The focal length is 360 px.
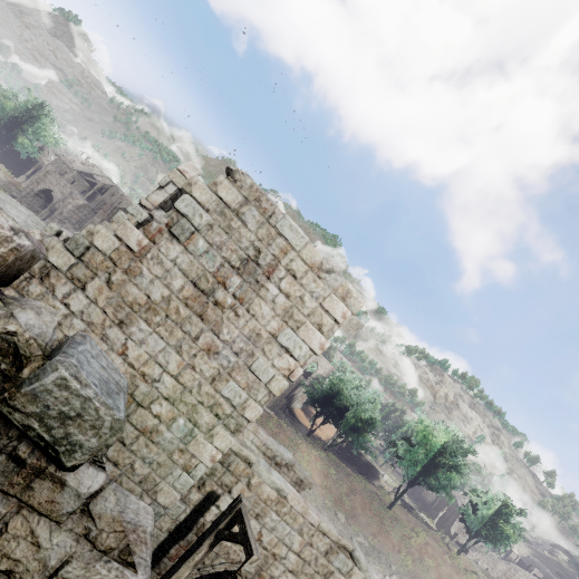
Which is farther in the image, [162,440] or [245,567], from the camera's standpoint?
[245,567]

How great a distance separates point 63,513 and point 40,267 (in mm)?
5739

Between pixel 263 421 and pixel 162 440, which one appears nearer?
pixel 162 440

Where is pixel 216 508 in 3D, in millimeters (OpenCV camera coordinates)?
(-1824, 5468, 8711)

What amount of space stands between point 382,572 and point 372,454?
1231 centimetres

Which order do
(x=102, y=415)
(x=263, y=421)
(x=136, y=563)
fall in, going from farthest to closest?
(x=263, y=421) → (x=136, y=563) → (x=102, y=415)

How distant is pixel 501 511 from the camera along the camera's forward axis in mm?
43741

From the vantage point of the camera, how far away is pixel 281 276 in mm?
7840

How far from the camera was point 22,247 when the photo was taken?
2.25m

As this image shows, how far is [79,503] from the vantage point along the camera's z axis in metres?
2.50

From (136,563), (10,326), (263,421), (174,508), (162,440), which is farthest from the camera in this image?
(263,421)

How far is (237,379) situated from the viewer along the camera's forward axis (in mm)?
7655

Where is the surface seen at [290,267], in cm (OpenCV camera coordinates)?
(1, -48, 788)

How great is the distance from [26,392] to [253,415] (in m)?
5.92

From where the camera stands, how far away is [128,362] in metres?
7.14

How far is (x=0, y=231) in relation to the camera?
2167 millimetres

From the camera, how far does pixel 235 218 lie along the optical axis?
7594mm

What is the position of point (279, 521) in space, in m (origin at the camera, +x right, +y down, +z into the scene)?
(-0.28, 6.00, 9.08)

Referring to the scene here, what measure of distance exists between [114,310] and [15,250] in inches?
205

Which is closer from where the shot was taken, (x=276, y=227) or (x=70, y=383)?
(x=70, y=383)

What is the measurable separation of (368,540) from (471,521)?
1580 cm

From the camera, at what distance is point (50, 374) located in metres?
2.28

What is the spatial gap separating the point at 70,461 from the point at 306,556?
30.3 feet
